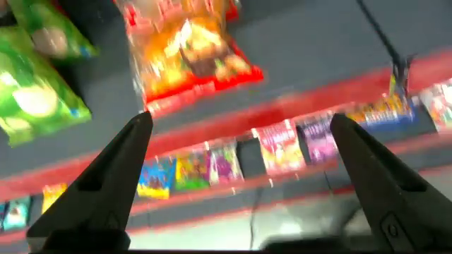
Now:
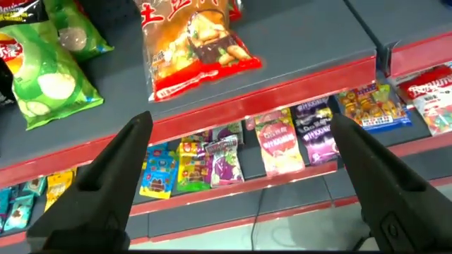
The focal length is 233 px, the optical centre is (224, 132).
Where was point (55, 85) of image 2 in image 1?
[34, 100]
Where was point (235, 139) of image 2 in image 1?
hidden
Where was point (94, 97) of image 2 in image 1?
[79, 110]
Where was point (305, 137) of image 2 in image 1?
[306, 133]
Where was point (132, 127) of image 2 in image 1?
on the gripper
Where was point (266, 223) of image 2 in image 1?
[265, 211]
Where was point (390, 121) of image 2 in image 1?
[395, 116]
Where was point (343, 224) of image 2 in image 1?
[341, 210]
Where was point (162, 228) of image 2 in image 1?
[162, 218]
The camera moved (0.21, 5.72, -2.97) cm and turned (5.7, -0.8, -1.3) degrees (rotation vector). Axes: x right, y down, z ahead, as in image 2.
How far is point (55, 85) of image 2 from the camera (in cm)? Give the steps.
Match in image 1: (34, 100)
Lens distortion: small
Corrected for the turn = (34, 100) rotated by (-5.7, 0.8, 1.3) degrees = (42, 119)
Disparity in y = 119 - 85 = 34 px
Pixels from centre = 119 - 132 = -13 px
Depth = (focal length × move down - pixels from centre × move ahead) / disparity = (233 × 5.72 - (-13) × (-2.97)) / 34 = (1332.76 - 38.61) / 34 = 1294.15 / 34 = 38.1 cm
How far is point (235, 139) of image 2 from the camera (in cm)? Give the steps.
Match in image 1: hidden, so can't triangulate
Estimated depth ≈ 73.7 cm
